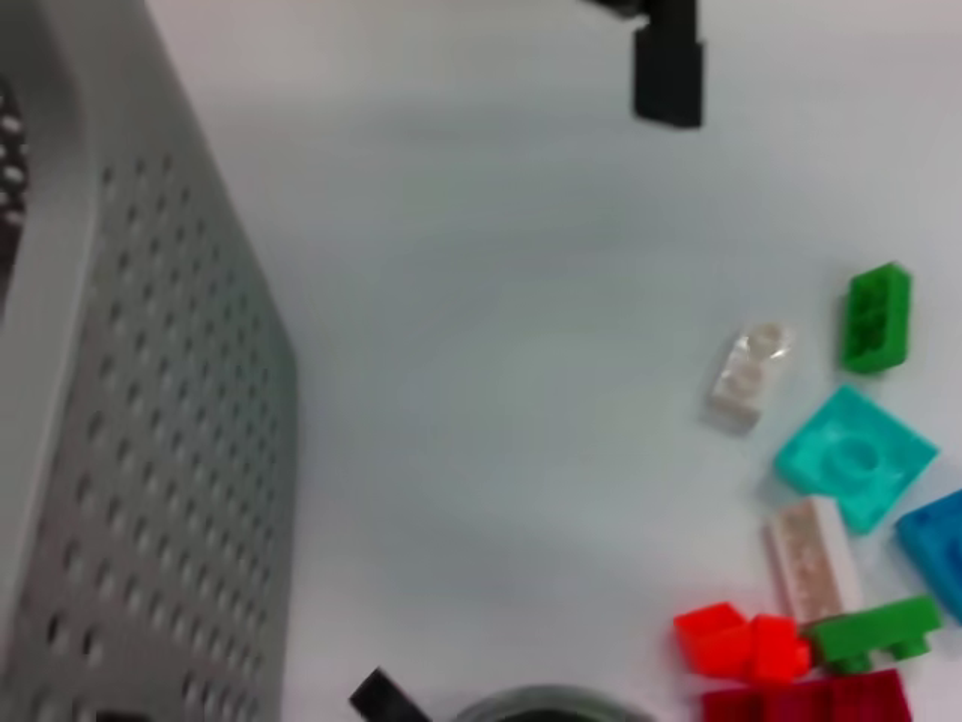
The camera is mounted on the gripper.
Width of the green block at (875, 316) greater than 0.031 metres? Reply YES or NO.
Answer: NO
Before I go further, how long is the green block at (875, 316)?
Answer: 0.033 metres
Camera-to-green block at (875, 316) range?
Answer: 0.274 metres
